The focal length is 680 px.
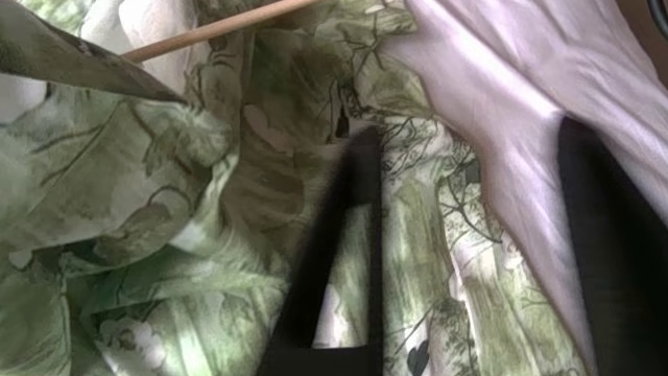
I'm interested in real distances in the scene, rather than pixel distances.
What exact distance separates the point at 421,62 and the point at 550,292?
0.185 m

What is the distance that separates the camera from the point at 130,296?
0.357 metres

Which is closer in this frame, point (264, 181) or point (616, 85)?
point (264, 181)

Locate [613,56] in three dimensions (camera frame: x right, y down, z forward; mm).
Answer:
(235, -110, 541)

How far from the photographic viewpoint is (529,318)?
1.401ft

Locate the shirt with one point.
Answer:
(1, 205)

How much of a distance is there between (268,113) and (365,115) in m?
0.070

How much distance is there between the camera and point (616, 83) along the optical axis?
20.90 inches

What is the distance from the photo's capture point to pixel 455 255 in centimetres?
42.3

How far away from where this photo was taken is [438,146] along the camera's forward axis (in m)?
0.410

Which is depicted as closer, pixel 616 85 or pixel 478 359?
pixel 478 359

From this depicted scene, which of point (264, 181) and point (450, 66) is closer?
point (264, 181)

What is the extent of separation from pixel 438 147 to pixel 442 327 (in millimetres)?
109

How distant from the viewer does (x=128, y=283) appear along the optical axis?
357 mm

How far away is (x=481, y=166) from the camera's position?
46.5cm

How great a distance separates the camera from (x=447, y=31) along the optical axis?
0.492 meters

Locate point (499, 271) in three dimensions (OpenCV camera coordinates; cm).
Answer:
(10.9, 5.4, 43.3)

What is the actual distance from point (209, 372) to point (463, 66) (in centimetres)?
27.4
